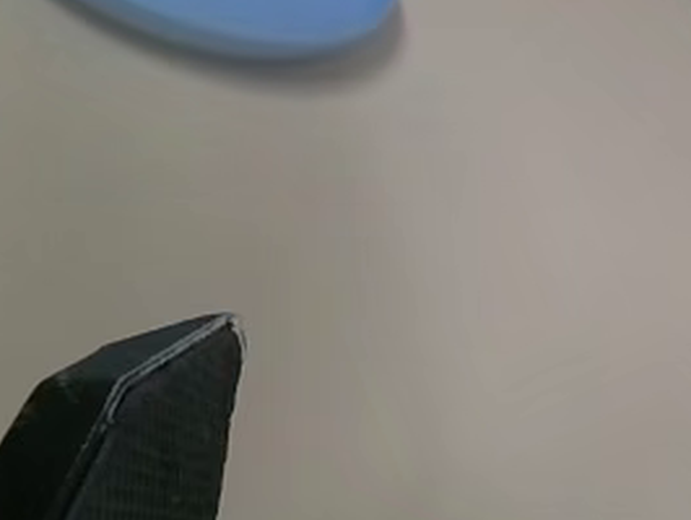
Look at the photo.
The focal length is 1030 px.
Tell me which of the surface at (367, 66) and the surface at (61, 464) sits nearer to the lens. The surface at (61, 464)
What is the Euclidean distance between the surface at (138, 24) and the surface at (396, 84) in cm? 11.8 centimetres
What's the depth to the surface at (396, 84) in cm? 44.6 centimetres
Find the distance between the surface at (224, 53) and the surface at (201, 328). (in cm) 30.6 centimetres
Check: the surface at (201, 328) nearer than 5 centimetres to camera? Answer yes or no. No
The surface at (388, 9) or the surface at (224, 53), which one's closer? The surface at (224, 53)
